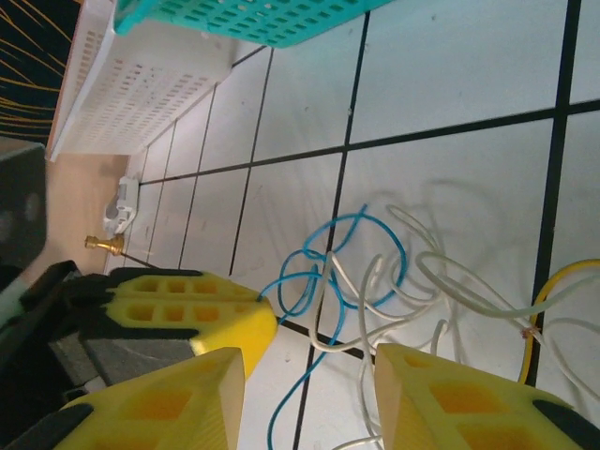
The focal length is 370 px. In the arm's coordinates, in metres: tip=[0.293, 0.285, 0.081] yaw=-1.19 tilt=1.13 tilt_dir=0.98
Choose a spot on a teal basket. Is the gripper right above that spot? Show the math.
Teal basket: pixel (269, 22)
Where the gripper would land: (452, 366)
Gap right in the picture: about -0.055 m
Gap up in the picture: about 0.189 m
Picture right, in the arm's axes = (cos(yaw), sin(yaw)) = (cos(-1.19), sin(-1.19)) = (0.372, -0.928)
Picture up, in the arm's axes = (-sin(yaw), cos(yaw)) = (0.928, 0.372)
Move = gap right * picture right + gap up * picture up = -0.055 * (0.372, -0.928) + 0.189 * (0.928, 0.372) = (0.155, 0.121) m
New position = tip + move = (0.293, 0.285) + (0.155, 0.121) = (0.448, 0.406) m
Distance to move = sqrt(0.155^2 + 0.121^2) = 0.197 m
Lined up (within 0.02 m)? 0.197 >= 0.02, so no
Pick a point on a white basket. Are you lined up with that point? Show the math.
White basket: pixel (127, 84)
Where the gripper would land: (452, 366)
Gap right in the picture: about -0.204 m
Gap up in the picture: about 0.227 m
Picture right, in the arm's axes = (cos(yaw), sin(yaw)) = (cos(-1.19), sin(-1.19)) = (0.372, -0.928)
Picture up, in the arm's axes = (-sin(yaw), cos(yaw)) = (0.928, 0.372)
Move = gap right * picture right + gap up * picture up = -0.204 * (0.372, -0.928) + 0.227 * (0.928, 0.372) = (0.135, 0.274) m
New position = tip + move = (0.293, 0.285) + (0.135, 0.274) = (0.428, 0.559) m
Distance to move = sqrt(0.135^2 + 0.274^2) = 0.305 m
Lined up (within 0.02 m)? 0.305 >= 0.02, so no
